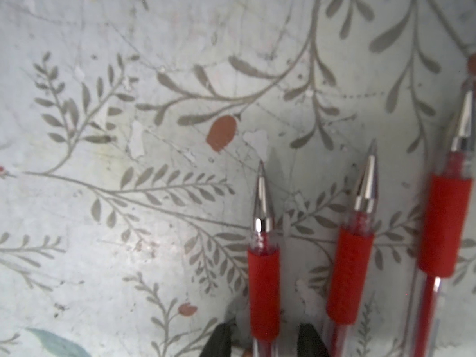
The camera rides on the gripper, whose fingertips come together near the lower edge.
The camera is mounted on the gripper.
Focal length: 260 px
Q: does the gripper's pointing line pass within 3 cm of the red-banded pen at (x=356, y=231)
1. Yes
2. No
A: 2. No
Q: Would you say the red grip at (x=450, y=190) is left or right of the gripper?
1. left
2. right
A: 2. right
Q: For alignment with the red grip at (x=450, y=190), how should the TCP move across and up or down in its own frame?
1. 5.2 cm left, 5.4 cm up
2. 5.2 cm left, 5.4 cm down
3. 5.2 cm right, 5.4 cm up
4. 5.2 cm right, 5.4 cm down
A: 3. 5.2 cm right, 5.4 cm up
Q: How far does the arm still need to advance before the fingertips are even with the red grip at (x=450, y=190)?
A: 0.6 cm
